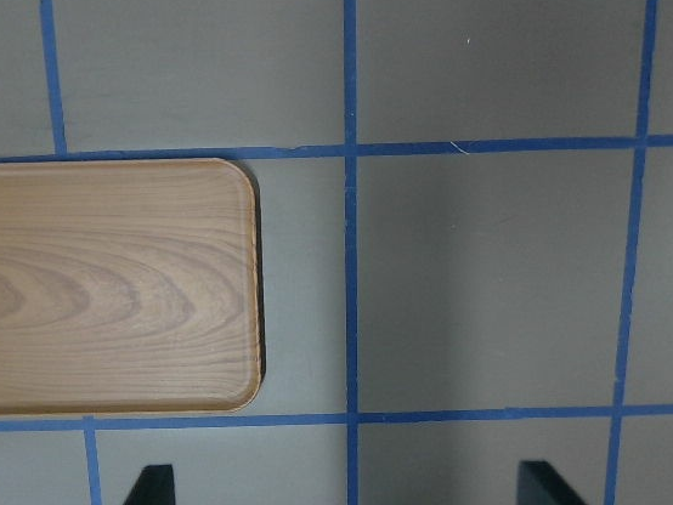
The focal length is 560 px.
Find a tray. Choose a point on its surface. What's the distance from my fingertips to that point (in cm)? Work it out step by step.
Where the fingertips would meet: at (341, 476), depth ~ 16.0 cm
Tray: at (78, 285), depth ~ 49.2 cm
Ahead = object depth - fingertip depth = 49.2 - 16.0 = 33.2 cm
Right of the fingertips ~ -20.6 cm
Down from the fingertips ~ -4.6 cm
Distance = sqrt(ahead**2 + right**2 + down**2) = sqrt(33.2**2 + (-20.6)**2 + (-4.6)**2) = 39.3 cm
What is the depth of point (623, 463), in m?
0.523
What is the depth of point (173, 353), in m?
0.504
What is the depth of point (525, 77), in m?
0.459
